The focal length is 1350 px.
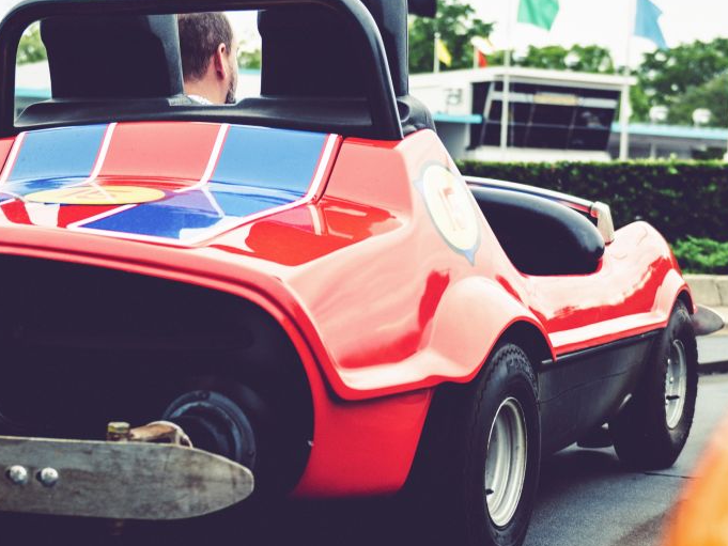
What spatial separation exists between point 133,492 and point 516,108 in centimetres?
5945

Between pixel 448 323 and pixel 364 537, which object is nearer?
pixel 448 323

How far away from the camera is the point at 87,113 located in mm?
4655

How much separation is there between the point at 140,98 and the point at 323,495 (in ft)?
6.13

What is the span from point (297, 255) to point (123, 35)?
1.65 meters

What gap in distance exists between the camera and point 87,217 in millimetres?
3458

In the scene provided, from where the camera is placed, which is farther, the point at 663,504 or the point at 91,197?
the point at 663,504

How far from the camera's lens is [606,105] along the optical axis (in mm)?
64482

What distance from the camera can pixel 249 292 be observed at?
10.3 feet

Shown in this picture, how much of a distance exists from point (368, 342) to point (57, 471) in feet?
2.89

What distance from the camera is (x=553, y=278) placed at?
4956mm

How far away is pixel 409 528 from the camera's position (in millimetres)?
3910

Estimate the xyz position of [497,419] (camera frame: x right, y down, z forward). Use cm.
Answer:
(41, 45, 414)

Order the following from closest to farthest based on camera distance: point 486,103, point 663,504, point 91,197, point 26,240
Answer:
point 26,240
point 91,197
point 663,504
point 486,103

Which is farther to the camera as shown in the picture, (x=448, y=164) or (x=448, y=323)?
(x=448, y=164)

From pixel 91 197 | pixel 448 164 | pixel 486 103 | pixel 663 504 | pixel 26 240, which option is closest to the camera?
pixel 26 240

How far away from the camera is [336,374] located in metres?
3.24

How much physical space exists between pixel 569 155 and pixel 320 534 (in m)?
58.5

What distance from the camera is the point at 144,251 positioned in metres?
3.17

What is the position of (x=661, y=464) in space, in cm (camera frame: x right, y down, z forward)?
(138, 89, 628)

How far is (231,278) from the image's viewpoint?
124 inches

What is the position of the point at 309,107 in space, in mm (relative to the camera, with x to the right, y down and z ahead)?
(-180, -543, 4455)

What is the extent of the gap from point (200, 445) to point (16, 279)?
77 centimetres
